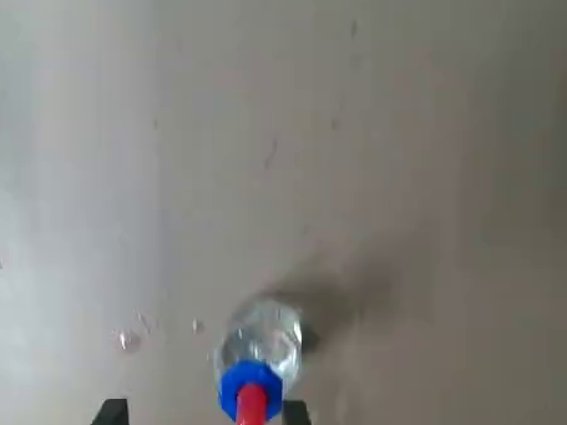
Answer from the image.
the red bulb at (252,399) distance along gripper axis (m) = 0.088
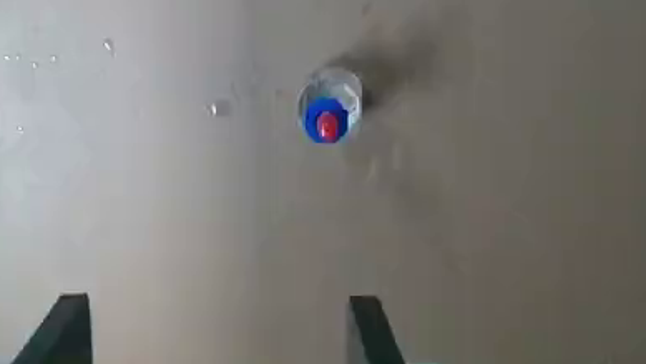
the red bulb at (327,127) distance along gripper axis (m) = 0.340
